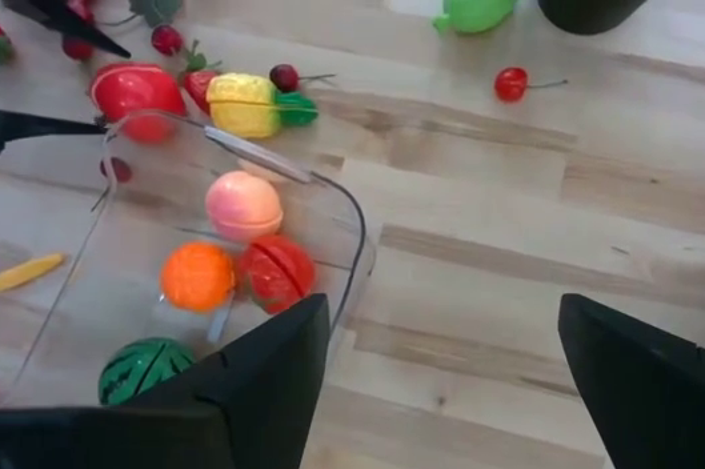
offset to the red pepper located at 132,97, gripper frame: left 0.227 m, up 0.041 m, forward 0.250 m
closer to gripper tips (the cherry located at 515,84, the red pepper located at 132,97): the cherry
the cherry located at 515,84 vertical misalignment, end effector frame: up 0.050 m
